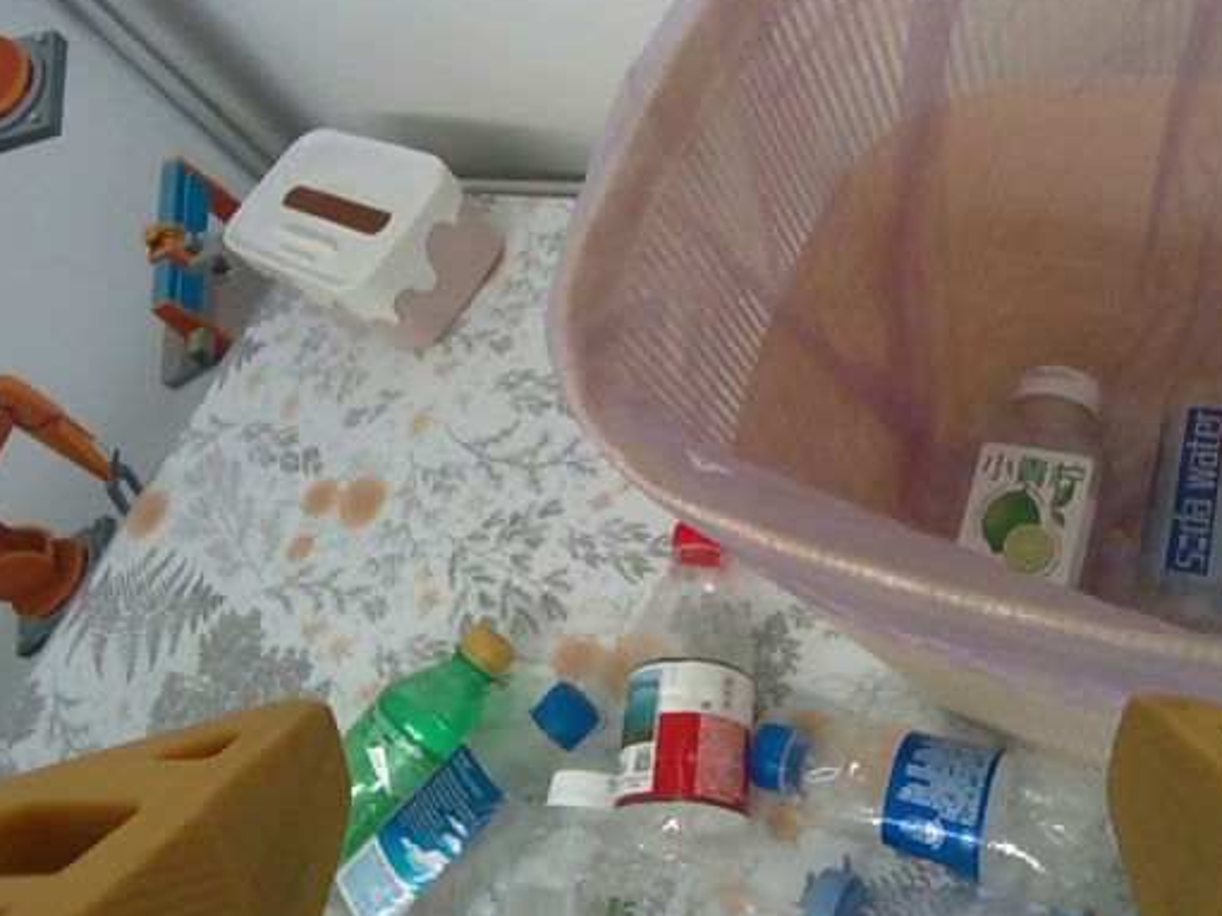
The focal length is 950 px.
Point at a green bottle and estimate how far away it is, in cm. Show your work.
Pixel: (419, 721)
Endpoints: (375, 701), (438, 763)
Size in the image = sqrt((438 - 375)**2 + (763 - 701)**2) = 88 px
Actual size ~ 4.8 cm
Depth = focal length * actual size / size in the image = 950 * 4.8 / 88 = 51.8 cm
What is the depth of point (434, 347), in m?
0.71
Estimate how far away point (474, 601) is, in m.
0.59
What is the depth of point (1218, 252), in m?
0.39
